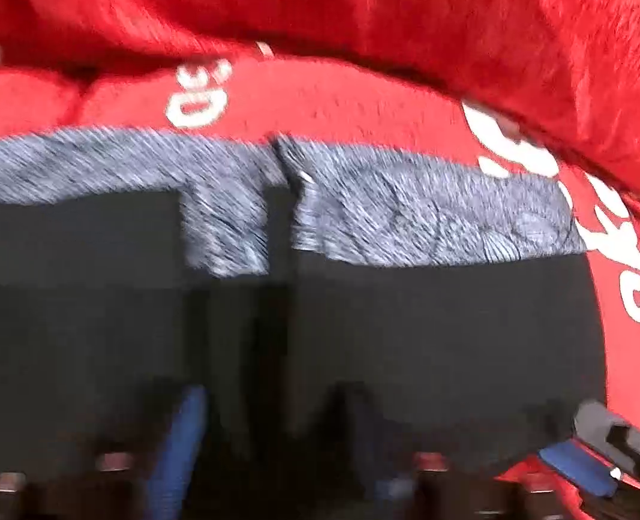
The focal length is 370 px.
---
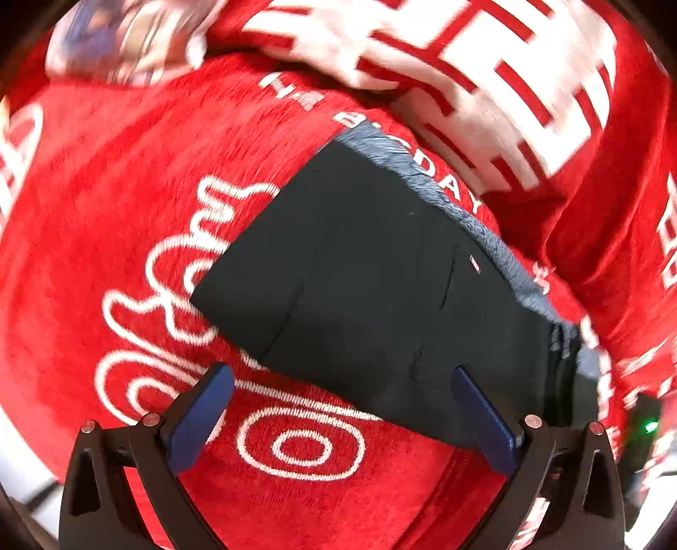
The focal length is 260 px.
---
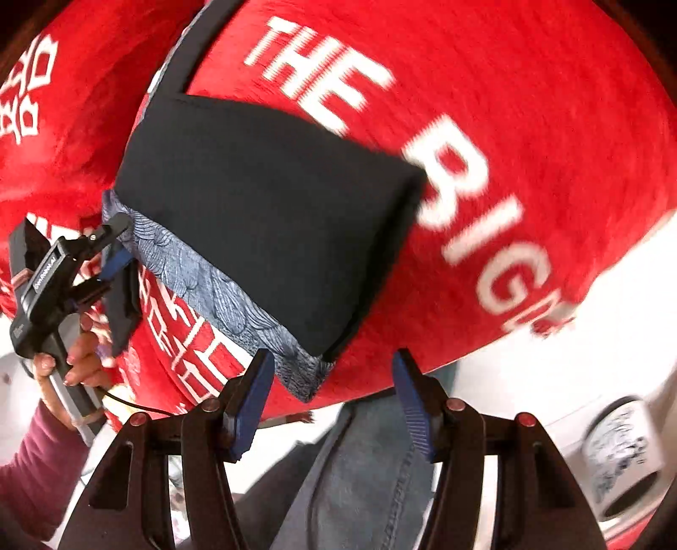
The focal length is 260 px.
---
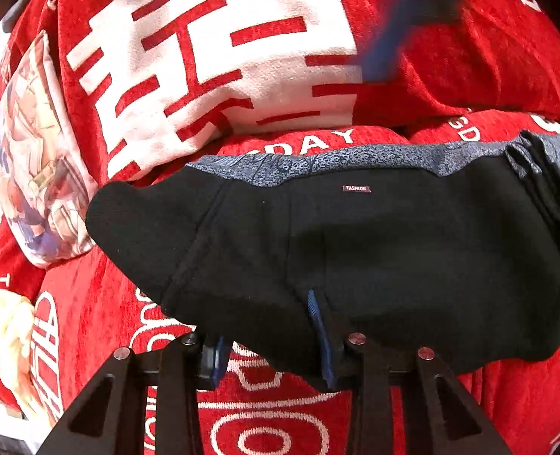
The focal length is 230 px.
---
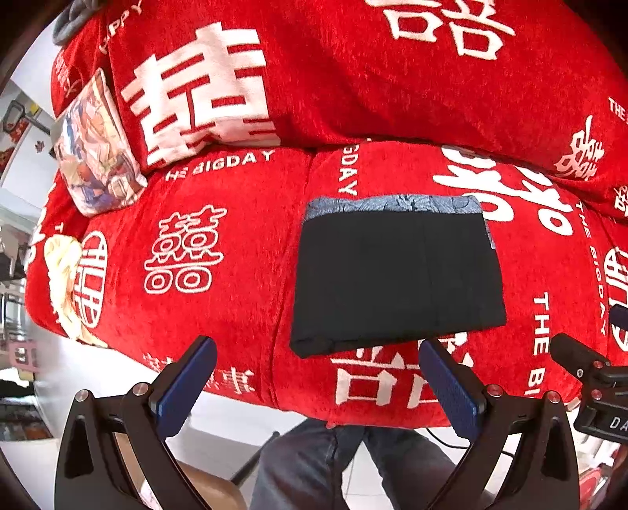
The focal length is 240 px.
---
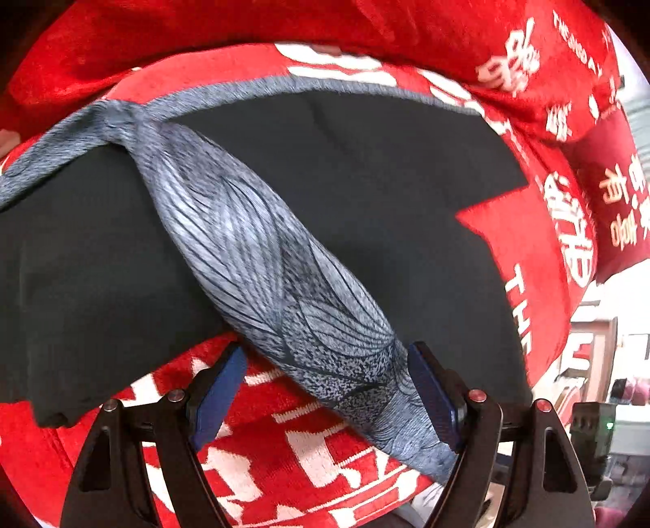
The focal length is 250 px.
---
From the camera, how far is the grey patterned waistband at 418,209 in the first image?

7.1 inches

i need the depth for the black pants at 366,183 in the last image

6.5 inches

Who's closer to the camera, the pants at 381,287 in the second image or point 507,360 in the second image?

the pants at 381,287 in the second image

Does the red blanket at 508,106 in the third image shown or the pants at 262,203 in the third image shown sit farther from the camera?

the pants

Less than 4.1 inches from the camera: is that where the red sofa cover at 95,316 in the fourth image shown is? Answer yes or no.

no

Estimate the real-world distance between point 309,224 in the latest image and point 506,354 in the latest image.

8.1 inches

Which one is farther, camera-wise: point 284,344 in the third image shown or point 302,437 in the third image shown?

point 302,437 in the third image shown

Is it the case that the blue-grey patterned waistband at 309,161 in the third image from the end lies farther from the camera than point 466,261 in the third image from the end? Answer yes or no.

yes

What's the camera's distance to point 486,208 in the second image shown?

10.7 inches

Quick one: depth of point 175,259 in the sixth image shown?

4.8 inches

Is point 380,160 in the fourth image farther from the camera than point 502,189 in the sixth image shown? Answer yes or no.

no

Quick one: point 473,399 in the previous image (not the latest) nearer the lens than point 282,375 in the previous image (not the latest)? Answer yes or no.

yes

